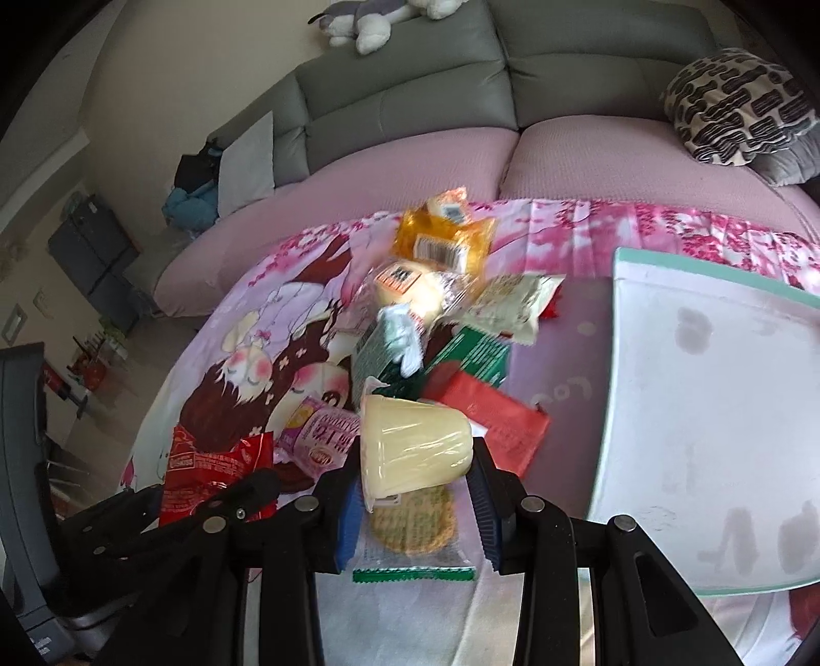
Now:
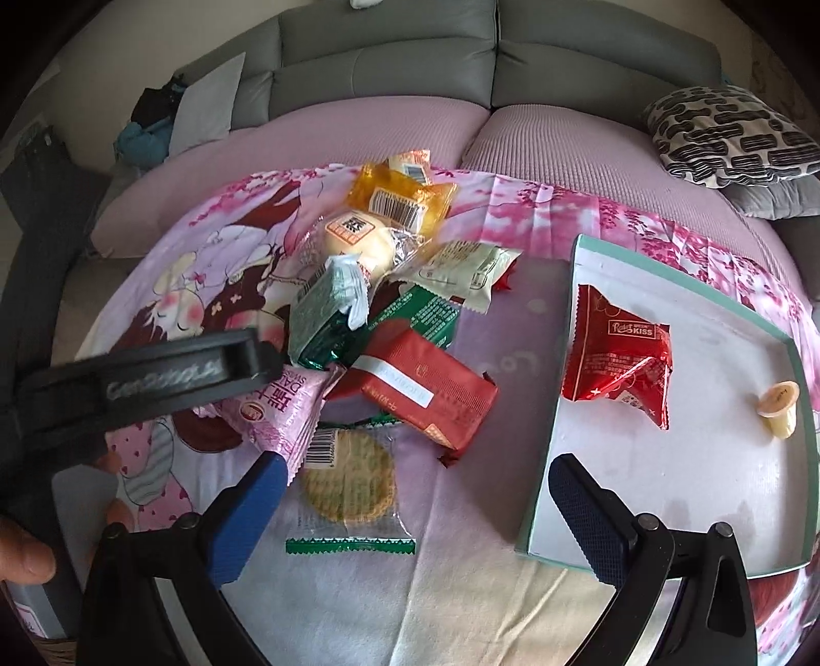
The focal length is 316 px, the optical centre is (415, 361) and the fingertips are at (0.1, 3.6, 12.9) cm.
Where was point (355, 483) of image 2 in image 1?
[418, 517]
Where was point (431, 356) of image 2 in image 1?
[481, 395]
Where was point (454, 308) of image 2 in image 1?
[504, 344]
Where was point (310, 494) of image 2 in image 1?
[376, 529]
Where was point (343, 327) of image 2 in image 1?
[398, 375]
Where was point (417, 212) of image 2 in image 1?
[460, 253]
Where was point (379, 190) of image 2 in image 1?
[421, 236]
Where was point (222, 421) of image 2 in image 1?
[294, 466]
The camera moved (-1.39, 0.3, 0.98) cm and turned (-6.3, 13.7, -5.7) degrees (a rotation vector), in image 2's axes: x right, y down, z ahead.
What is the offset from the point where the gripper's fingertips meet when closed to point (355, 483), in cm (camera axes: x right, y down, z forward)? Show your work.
In image 1: (418, 517)
Lens distortion: too large to triangulate
Depth ~ 14.7 cm
Right of the camera ~ -3.0 cm
Down from the camera ~ 6.1 cm
Offset = (right, down, depth) - fingertips = (-3.0, 6.1, 14.7) - (0.1, 3.6, 12.9) = (-3.1, 2.5, 1.8) cm
Between the fingers? no
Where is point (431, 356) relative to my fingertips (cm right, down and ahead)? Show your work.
In image 1: (481, 395)
Lens distortion: small
Corrected for the turn = (481, 395) rotated by (6.3, -13.7, 5.7) degrees = (403, 362)
Parallax in x = 403 - 431 = -28 px
Pixels from centre = 403 - 415 = -12 px
Depth = (focal length * move right - pixels from centre * move ahead) / parallax = (316 * (-1.39) - (-12) * 0.98) / (-28) = (-439.24 - (-11.76)) / (-28) = -427.48 / (-28) = 15.3 cm
Right of the camera = (x - centre x) * depth / focal length = (431 - 415) * 15.3 / 316 = 0.8 cm
Down from the camera = (y - centre y) * depth / focal length = (356 - 361) * 15.3 / 316 = -0.2 cm
Offset = (right, down, depth) - fingertips = (0.8, -0.2, 15.3) - (0.1, 3.6, 12.9) = (0.7, -3.8, 2.4) cm
Between the fingers? no
